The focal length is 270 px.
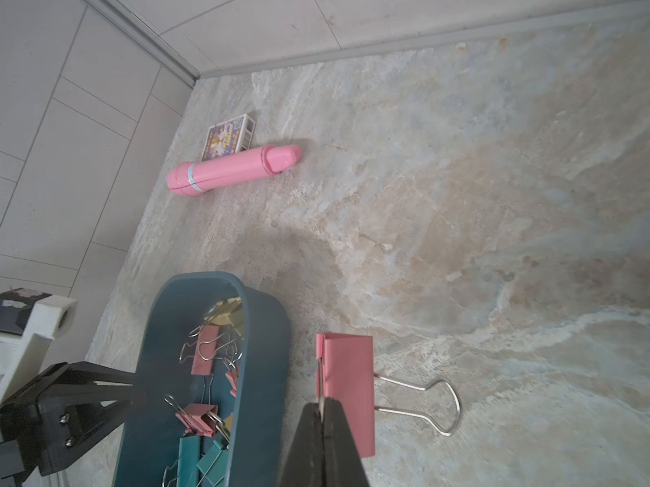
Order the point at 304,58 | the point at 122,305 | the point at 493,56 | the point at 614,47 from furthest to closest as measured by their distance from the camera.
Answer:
the point at 122,305 > the point at 304,58 > the point at 493,56 > the point at 614,47

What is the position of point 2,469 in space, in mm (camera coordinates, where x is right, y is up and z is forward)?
(-246, -160, 194)

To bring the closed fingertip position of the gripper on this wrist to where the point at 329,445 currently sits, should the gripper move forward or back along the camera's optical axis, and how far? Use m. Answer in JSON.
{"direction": "back", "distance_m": 0.021}

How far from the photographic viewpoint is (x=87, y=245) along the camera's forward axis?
55.5 cm

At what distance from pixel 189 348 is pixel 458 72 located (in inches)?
14.53

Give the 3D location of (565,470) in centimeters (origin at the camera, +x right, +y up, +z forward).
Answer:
(12.3, -10.8, 13.6)

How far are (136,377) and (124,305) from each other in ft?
0.909

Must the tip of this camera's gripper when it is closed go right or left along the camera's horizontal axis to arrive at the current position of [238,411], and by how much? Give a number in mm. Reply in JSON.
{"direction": "left", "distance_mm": 58}

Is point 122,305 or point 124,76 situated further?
point 124,76

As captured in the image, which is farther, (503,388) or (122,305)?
(122,305)

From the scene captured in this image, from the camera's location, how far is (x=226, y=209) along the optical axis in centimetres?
37.1

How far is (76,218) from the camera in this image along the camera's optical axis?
535 mm

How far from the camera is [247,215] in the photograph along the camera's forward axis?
34.3cm

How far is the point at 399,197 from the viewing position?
230mm

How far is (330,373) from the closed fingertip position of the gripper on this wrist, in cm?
2.9

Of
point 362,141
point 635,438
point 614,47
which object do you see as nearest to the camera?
point 635,438

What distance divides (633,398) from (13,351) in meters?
0.423

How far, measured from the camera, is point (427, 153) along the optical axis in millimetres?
227

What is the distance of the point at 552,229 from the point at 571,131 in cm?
6.0

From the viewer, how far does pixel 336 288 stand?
0.242 meters

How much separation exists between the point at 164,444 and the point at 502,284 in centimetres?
34.7

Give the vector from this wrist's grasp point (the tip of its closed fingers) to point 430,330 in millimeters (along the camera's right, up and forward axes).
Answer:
(74, -2, 97)

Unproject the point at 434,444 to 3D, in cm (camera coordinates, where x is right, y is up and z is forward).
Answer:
(7.0, -11.9, 16.9)

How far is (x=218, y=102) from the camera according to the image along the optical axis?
18.40 inches

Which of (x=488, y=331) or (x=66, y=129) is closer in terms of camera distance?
(x=488, y=331)

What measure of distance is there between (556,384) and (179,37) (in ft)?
2.194

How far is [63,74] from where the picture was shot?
481mm
